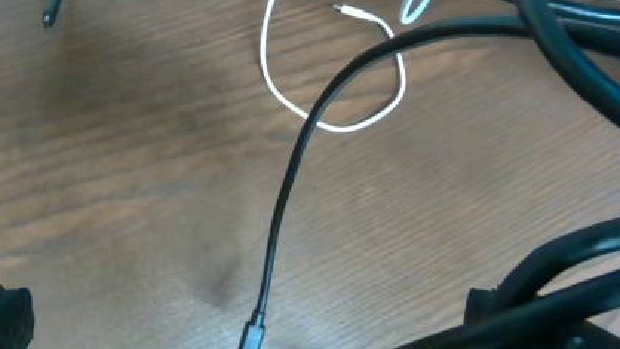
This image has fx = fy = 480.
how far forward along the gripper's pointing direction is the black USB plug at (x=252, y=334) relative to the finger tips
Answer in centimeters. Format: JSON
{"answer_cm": 14}
